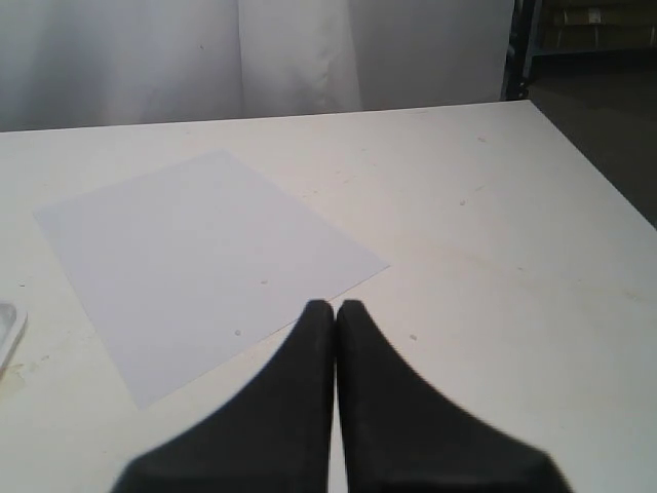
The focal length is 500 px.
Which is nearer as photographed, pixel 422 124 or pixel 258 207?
pixel 258 207

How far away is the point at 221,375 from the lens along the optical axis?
32.5 centimetres

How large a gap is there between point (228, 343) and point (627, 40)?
9.331 feet

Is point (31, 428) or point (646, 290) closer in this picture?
point (31, 428)

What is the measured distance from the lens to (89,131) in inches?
25.34

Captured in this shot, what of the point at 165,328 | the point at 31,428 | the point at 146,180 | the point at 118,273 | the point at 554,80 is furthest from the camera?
the point at 554,80

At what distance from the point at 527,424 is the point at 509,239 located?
0.592 ft

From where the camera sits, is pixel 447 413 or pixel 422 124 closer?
pixel 447 413

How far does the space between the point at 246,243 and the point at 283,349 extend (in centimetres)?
35.3

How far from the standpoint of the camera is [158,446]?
0.932ft

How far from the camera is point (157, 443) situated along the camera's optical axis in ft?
0.944

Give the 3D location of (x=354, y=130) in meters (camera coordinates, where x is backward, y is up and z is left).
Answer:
(-0.625, 0.117, -0.034)

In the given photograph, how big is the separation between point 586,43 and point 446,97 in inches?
84.72

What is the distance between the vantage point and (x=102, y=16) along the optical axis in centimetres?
67.0

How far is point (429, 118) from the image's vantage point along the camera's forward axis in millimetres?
647

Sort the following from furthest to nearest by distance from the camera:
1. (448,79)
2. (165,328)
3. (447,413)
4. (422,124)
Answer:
(448,79) > (422,124) > (165,328) > (447,413)

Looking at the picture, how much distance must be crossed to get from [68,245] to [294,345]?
1.359ft

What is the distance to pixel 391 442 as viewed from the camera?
0.060m

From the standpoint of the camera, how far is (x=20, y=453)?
0.933 ft

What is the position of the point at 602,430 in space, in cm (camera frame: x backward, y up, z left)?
(-28.5, -11.4, -15.3)

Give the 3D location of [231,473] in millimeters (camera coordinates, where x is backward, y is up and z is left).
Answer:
(-52, -25, 10)

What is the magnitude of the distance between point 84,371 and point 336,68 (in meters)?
0.539

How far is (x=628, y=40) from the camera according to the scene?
2517 millimetres
